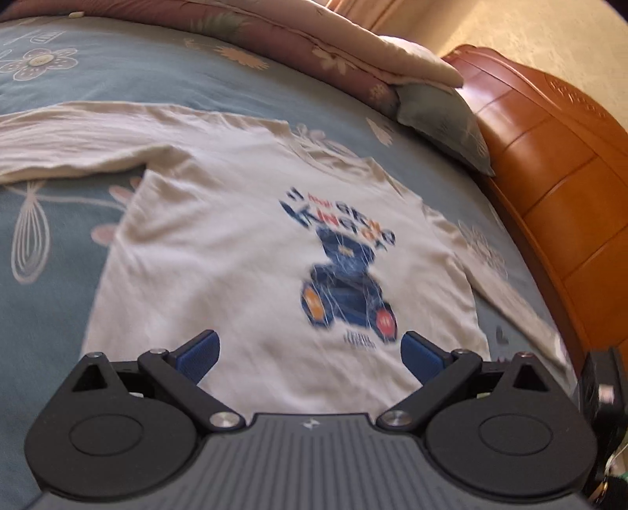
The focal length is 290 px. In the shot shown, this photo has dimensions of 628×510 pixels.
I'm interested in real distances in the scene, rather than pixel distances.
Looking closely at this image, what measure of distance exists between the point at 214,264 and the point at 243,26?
2.580ft

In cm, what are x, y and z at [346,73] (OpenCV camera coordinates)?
(11.0, -58.4, 75.1)

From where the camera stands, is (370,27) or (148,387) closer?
(148,387)

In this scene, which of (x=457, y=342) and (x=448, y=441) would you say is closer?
(x=448, y=441)

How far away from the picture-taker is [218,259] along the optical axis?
21.1 cm

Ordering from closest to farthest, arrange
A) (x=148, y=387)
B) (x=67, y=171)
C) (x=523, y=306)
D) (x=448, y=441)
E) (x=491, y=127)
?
(x=448, y=441), (x=148, y=387), (x=67, y=171), (x=523, y=306), (x=491, y=127)

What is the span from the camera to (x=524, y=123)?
80.1 centimetres

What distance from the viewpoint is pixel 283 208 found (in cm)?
29.0

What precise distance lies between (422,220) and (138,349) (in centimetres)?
42.4

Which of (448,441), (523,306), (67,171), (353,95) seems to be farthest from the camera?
(353,95)

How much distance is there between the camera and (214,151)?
0.289 meters

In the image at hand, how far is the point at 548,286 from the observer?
626 mm

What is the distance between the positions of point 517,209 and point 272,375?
0.970m

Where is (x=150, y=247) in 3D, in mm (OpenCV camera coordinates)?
(-114, -12, 185)

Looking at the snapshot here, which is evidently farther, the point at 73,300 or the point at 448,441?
the point at 73,300

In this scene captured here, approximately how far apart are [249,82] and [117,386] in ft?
1.866

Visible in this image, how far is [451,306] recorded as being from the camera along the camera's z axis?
13.19 inches

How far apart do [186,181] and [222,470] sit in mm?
248

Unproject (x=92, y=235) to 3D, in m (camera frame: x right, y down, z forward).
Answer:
(-0.157, -0.021, 0.167)

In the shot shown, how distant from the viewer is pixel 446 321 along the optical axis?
313mm

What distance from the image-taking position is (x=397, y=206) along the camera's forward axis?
42.2cm

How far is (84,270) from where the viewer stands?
0.150 m

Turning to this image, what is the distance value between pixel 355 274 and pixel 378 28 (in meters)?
2.405
